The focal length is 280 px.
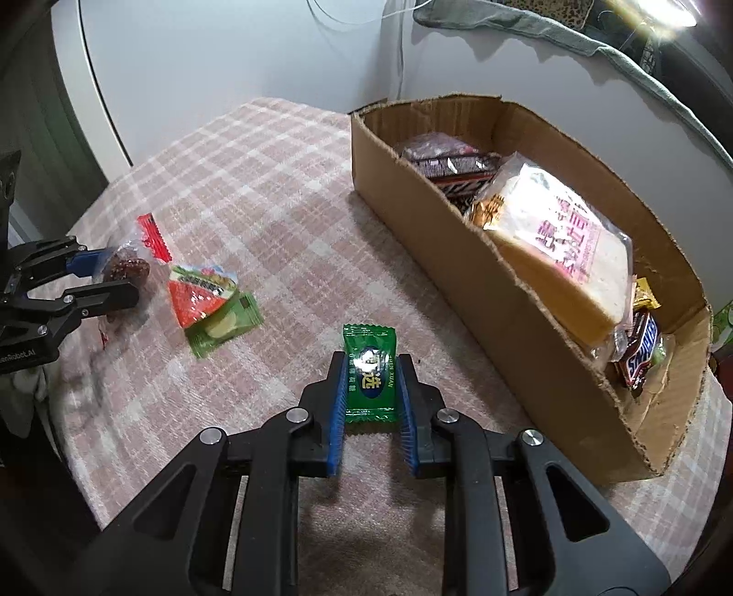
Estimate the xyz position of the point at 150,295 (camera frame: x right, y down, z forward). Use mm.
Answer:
(-149, 4, 152)

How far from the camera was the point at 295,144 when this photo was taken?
247mm

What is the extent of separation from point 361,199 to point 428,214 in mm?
88

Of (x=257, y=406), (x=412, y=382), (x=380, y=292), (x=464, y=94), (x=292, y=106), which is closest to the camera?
(x=412, y=382)

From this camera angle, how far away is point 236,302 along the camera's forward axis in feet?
0.50

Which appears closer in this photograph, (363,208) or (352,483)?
(352,483)

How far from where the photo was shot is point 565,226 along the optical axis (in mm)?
130

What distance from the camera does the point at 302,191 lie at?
206 millimetres

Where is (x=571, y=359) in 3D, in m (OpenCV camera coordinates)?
(0.070, 0.024, 0.077)

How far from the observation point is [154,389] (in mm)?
120

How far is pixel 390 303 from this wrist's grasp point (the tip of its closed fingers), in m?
0.04

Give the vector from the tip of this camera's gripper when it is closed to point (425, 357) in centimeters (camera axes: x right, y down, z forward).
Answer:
(2.8, -0.2, 1.1)

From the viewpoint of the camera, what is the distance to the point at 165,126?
0.27 metres

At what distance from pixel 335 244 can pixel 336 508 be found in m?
0.15

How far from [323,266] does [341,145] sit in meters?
0.14

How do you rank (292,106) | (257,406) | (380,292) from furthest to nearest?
(292,106) → (380,292) → (257,406)

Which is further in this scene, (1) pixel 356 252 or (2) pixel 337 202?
(2) pixel 337 202

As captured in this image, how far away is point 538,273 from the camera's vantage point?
0.13m

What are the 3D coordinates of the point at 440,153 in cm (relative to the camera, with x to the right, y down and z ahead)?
(4.9, -9.2, 17.1)

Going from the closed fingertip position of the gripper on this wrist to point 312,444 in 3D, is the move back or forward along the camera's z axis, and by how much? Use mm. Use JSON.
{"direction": "back", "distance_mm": 59}

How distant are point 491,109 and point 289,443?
283mm

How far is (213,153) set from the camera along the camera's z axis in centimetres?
24.8

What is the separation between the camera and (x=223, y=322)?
0.14 m

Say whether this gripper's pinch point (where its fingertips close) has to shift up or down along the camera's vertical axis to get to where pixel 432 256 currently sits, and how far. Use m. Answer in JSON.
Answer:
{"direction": "up", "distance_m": 0.054}

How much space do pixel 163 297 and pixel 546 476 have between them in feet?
0.69

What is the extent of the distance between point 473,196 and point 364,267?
0.08 metres

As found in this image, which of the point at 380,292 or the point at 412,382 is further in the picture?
the point at 380,292
